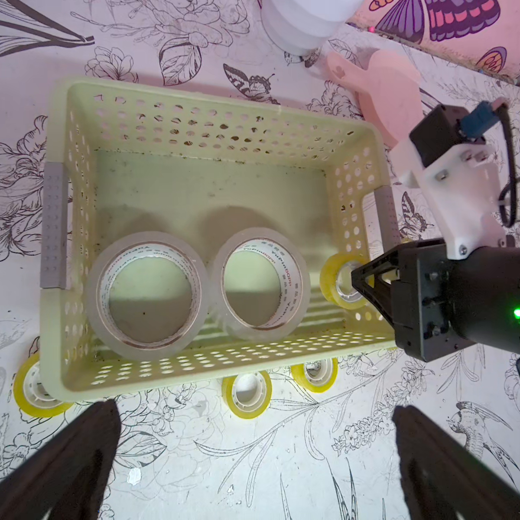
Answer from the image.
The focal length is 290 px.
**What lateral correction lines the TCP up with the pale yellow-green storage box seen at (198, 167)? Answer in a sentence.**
The sideways correction needed to align the end effector with the pale yellow-green storage box seen at (198, 167) is 63 millimeters left.

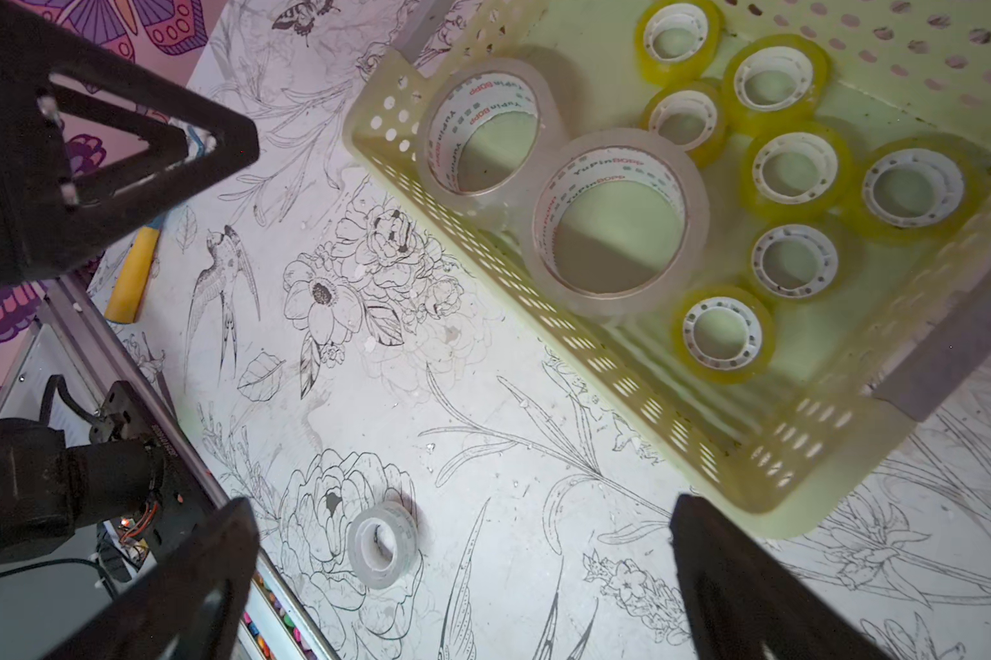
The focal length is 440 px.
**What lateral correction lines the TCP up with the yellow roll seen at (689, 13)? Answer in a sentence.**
The sideways correction needed to align the end effector with the yellow roll seen at (689, 13) is 136 millimeters right.

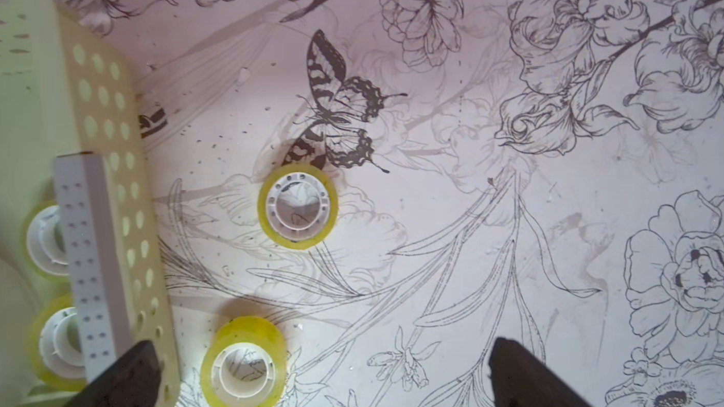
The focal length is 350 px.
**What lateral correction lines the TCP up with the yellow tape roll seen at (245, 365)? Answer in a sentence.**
The sideways correction needed to align the end effector with the yellow tape roll seen at (245, 365) is 51 millimeters left.

